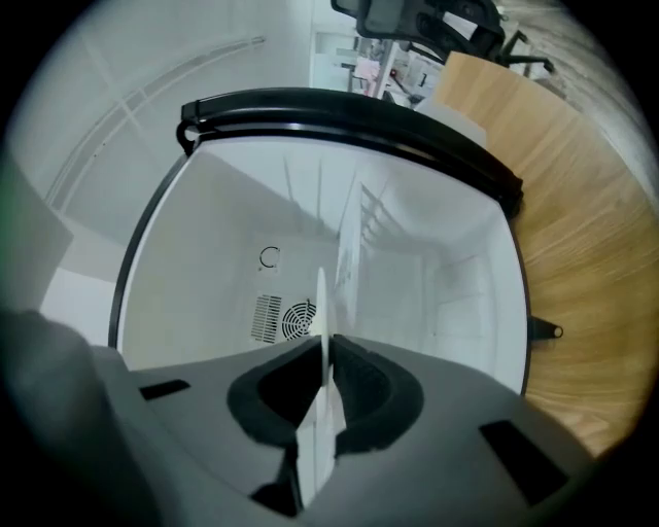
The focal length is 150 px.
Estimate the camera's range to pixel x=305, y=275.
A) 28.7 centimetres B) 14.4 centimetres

A

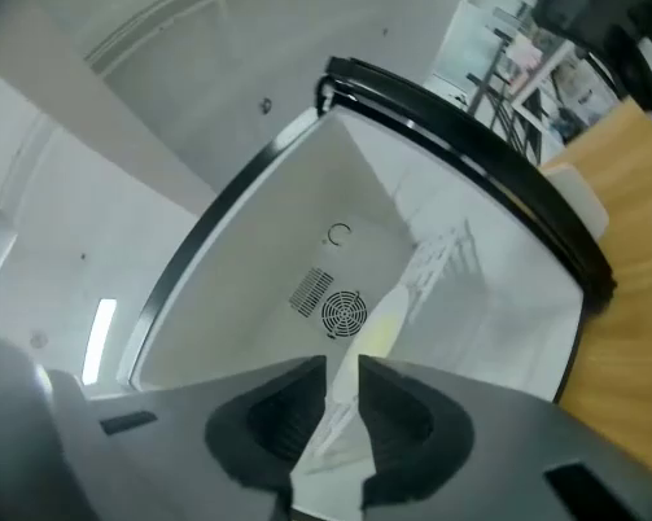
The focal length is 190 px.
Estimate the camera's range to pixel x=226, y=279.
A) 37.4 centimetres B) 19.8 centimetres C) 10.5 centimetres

B

